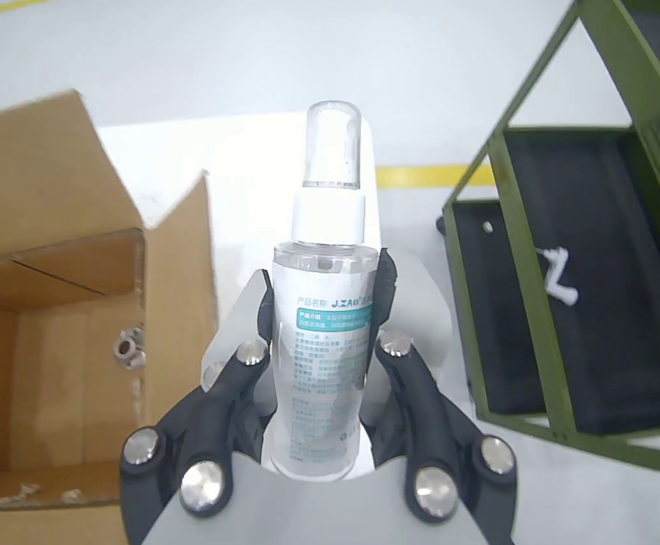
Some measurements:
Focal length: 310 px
Is the distance from the camera to the spot at x=429, y=195 greater than the distance to the spot at x=196, y=535? (yes/no)

Yes.

Is the distance from the camera to the spot at x=345, y=36 greater than the distance to the spot at x=234, y=258? (yes/no)

Yes.

Is the distance from the camera to the spot at x=235, y=202 greater than the distance to the spot at x=411, y=34? (yes/no)

No.

Find the depth of the spot at x=146, y=92. Report lengths in cm.

134.9 centimeters.

